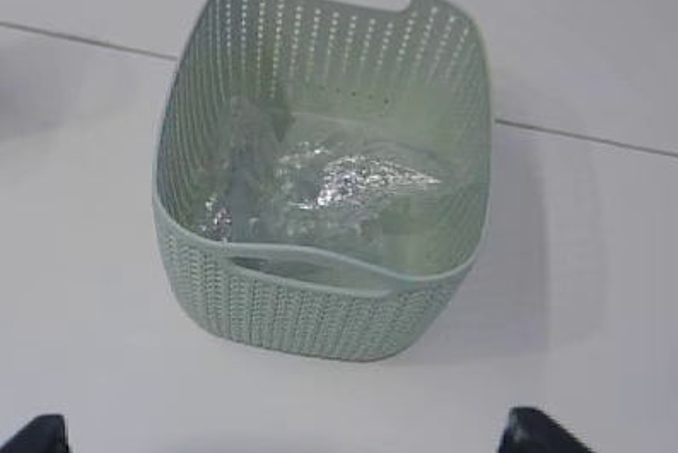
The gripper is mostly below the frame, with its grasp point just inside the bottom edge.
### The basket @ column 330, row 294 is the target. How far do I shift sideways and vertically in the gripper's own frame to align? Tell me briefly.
It's 1.0 inches to the right and 3.5 inches down.

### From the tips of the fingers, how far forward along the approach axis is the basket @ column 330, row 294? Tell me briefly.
8.6 inches from the fingertips.

